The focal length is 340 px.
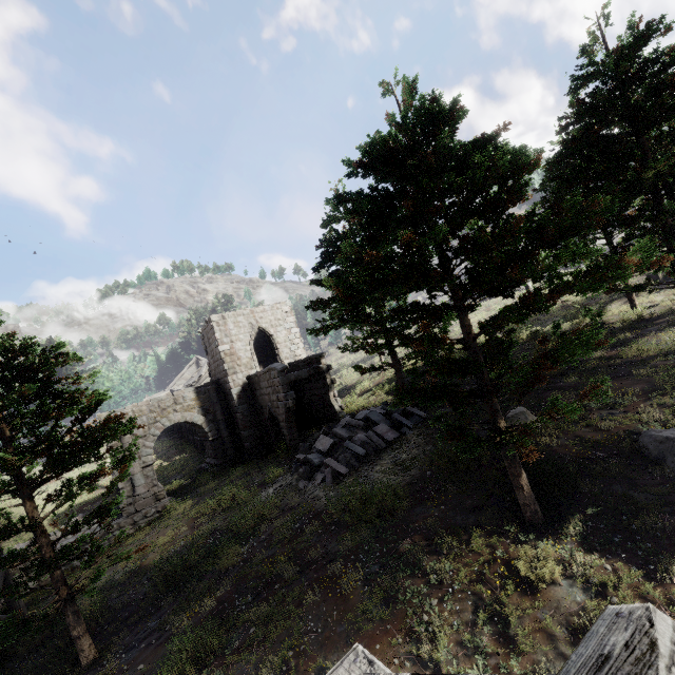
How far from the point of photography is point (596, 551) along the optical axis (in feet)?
19.2

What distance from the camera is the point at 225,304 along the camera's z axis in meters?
57.9

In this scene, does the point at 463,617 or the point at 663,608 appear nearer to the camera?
the point at 663,608

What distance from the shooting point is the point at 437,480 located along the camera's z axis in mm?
9703

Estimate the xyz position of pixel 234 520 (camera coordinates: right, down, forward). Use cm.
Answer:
(-391, 696, 1283)

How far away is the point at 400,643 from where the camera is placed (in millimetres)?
5699

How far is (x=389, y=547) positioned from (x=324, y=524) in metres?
2.93

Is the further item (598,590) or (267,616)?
(267,616)

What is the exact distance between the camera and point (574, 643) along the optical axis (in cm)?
476

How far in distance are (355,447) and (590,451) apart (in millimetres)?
7711

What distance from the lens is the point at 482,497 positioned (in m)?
8.16

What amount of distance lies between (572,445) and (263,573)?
29.6ft

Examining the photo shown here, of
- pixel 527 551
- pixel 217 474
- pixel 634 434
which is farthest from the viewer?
pixel 217 474

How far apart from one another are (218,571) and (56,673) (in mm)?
4667

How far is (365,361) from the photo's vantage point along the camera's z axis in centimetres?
3691

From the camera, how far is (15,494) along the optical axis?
946cm

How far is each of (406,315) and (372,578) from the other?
19.9ft

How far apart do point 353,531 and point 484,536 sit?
11.5ft

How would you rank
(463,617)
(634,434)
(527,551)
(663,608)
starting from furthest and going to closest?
(634,434), (527,551), (463,617), (663,608)

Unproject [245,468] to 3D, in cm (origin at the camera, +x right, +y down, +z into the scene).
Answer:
(-564, 802, 2061)

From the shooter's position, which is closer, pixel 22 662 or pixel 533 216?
pixel 533 216

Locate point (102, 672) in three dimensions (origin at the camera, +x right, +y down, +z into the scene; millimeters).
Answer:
(-5796, 8271, 8336)

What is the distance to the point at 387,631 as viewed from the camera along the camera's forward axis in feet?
19.6
